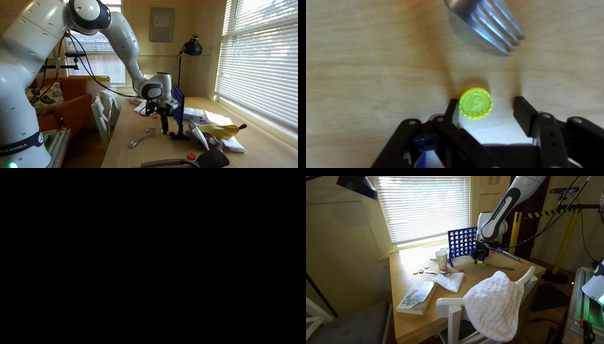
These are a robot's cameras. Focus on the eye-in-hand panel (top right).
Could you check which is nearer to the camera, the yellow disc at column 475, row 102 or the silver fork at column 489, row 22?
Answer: The silver fork, it seems.
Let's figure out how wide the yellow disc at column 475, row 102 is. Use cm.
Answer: Somewhere near 3.1 cm.
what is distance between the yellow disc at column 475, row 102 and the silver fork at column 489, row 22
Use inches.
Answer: Looks like 2.8 in.
